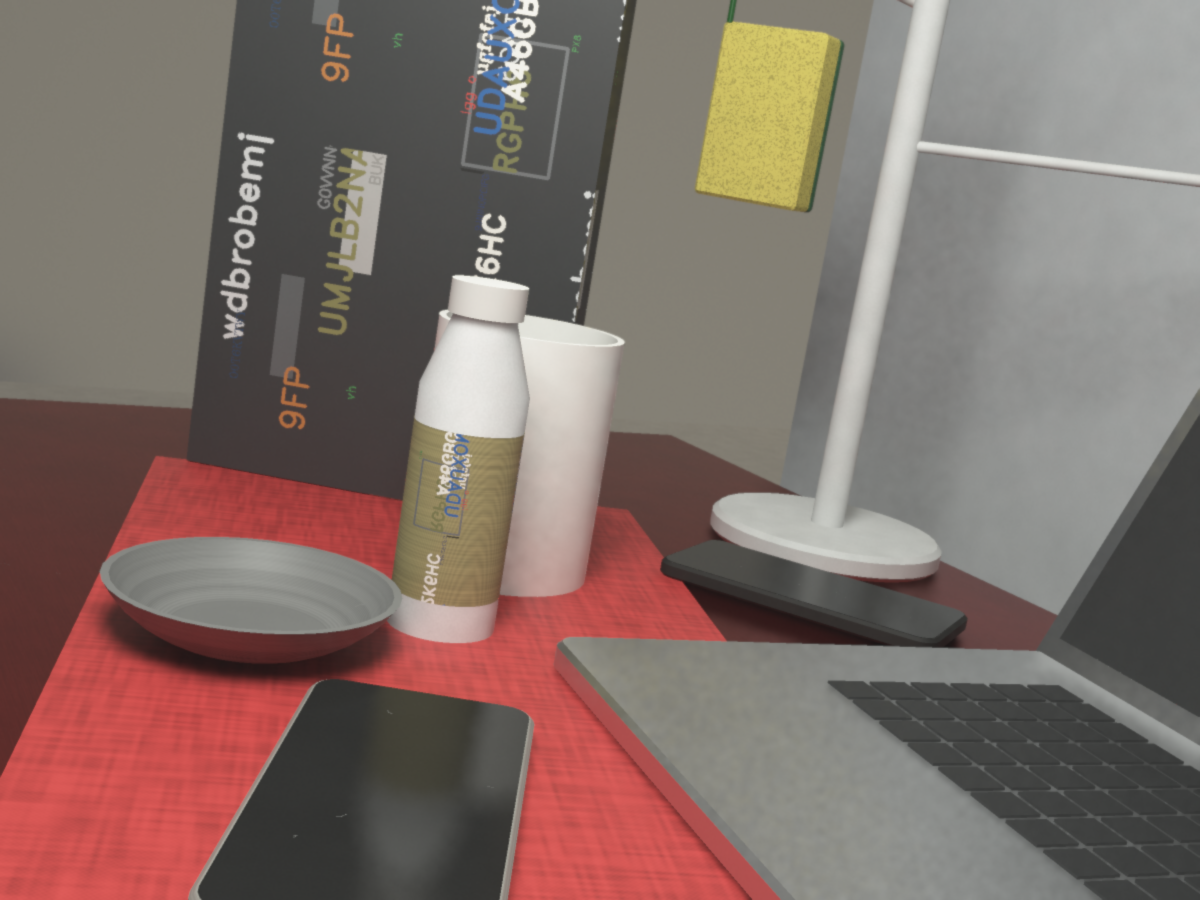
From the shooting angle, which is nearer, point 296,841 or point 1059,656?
point 296,841

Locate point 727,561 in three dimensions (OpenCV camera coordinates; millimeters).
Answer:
(64, 56, 729)

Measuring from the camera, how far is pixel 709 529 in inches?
32.76

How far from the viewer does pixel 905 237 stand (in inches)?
41.97

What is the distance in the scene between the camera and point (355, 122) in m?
0.738

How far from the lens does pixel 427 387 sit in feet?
1.837

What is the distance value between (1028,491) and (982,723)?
17.32 inches

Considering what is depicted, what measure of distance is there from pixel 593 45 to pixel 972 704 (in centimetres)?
36.8

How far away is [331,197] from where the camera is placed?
0.746 m

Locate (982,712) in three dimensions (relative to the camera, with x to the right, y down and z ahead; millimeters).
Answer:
(146, 100, 555)

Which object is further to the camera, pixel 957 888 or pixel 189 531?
pixel 189 531

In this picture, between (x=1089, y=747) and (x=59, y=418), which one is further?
(x=59, y=418)

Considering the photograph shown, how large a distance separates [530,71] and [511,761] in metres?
0.394

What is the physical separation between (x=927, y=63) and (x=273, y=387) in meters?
0.387

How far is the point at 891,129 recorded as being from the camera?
2.579 feet

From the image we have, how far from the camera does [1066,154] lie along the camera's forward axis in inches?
36.93

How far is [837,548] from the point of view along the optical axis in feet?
2.554
